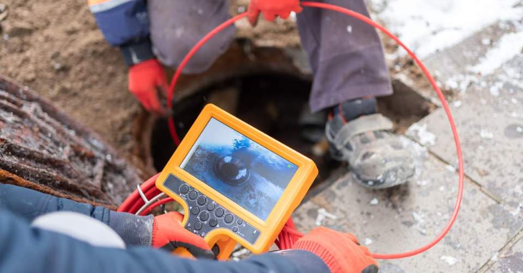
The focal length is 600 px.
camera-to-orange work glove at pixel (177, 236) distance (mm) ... 917
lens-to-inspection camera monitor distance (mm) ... 975
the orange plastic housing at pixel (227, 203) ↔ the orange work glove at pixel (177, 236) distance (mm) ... 96
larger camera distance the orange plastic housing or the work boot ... work boot
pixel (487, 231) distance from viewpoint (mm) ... 1093
